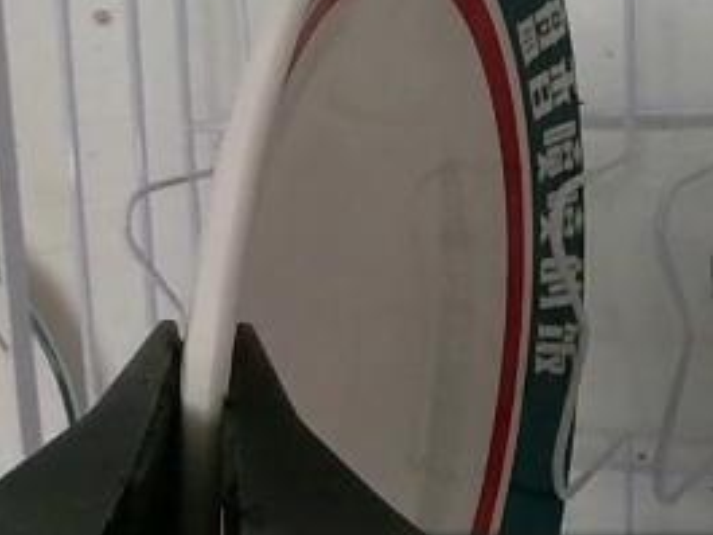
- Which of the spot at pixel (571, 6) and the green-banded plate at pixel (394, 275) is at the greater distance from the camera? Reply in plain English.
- the spot at pixel (571, 6)
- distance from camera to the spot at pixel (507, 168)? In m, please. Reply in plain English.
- Roughly 0.251 m from the viewpoint.
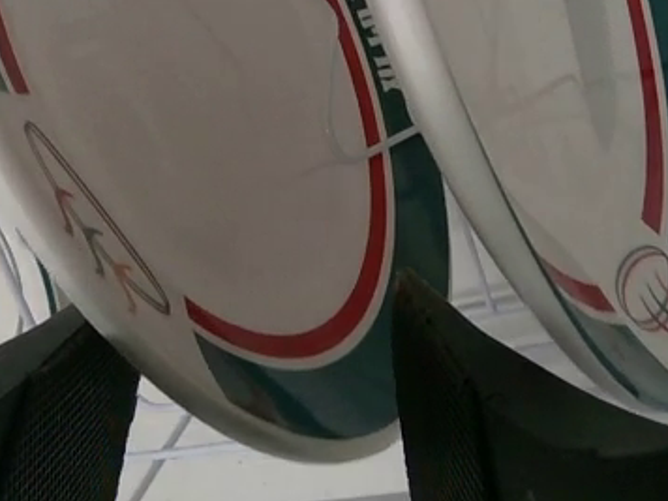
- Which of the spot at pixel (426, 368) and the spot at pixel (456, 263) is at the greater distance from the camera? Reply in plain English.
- the spot at pixel (456, 263)
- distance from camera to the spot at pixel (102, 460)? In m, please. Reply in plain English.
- Roughly 0.112 m from the viewpoint.
